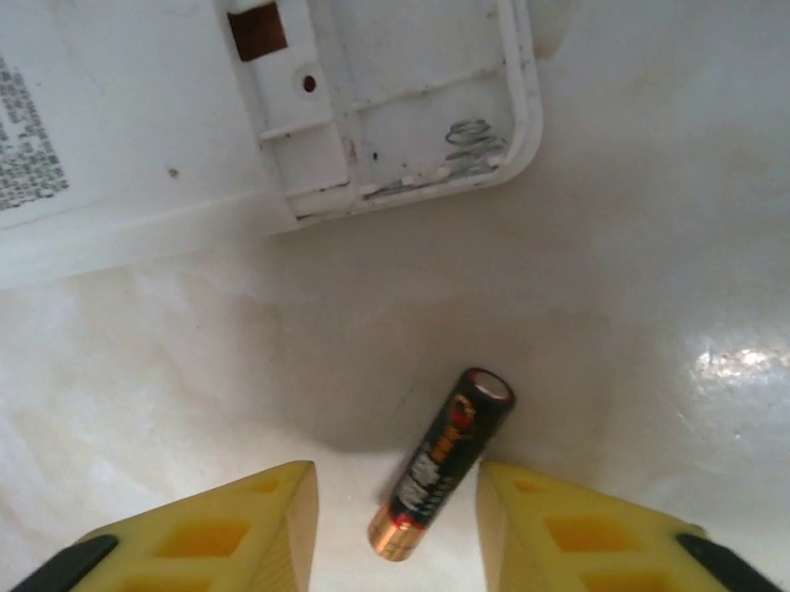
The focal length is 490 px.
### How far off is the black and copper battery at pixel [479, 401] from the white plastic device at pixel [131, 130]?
It comes to 2.7in.

